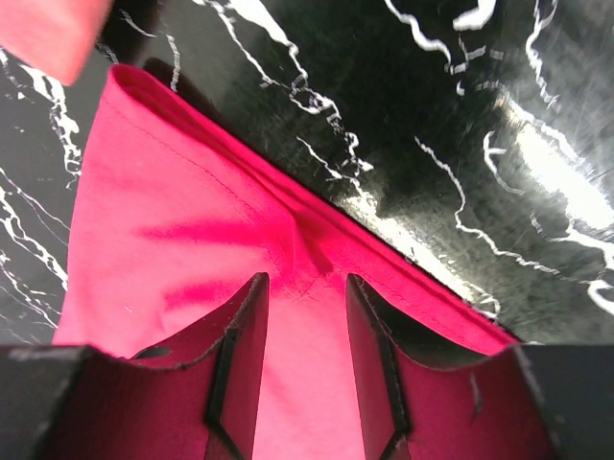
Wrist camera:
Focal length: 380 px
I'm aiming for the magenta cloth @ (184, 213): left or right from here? left
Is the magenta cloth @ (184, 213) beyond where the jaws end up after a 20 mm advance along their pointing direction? yes
